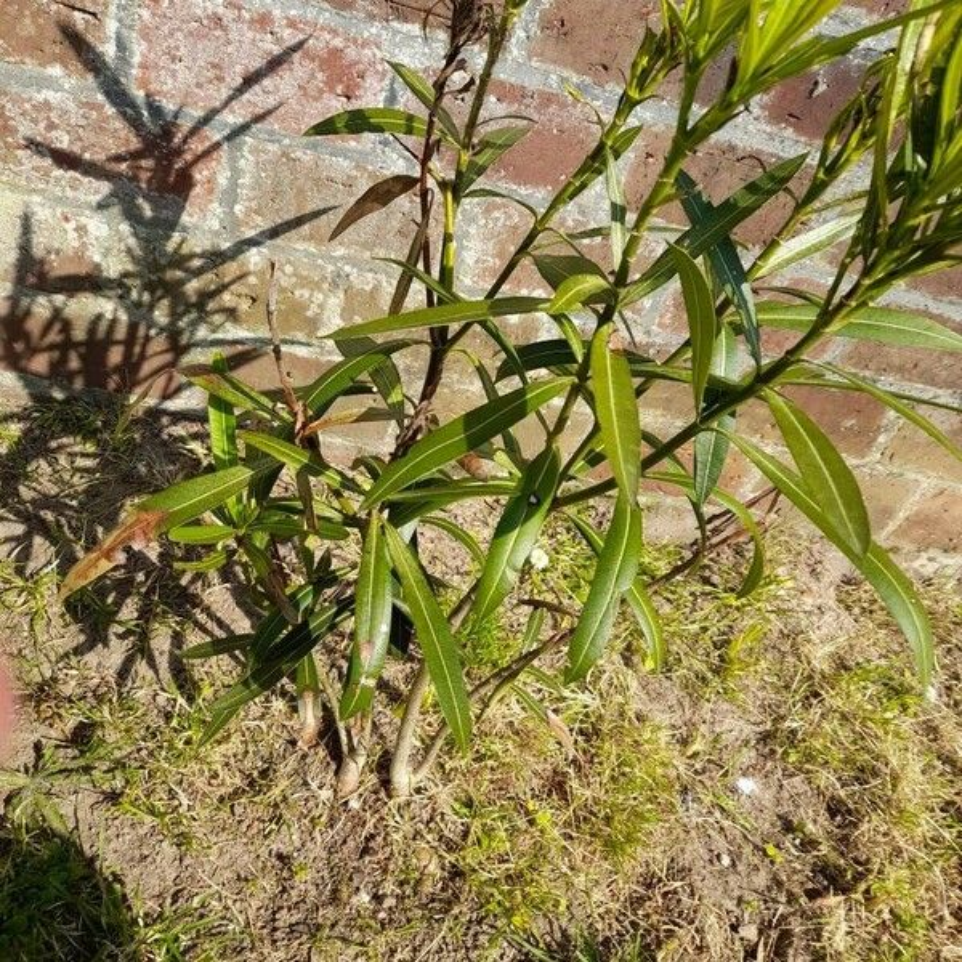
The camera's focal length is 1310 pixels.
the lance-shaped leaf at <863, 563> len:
184 millimetres.
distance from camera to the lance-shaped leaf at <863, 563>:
745 millimetres.
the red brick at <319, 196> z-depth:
1106 millimetres.
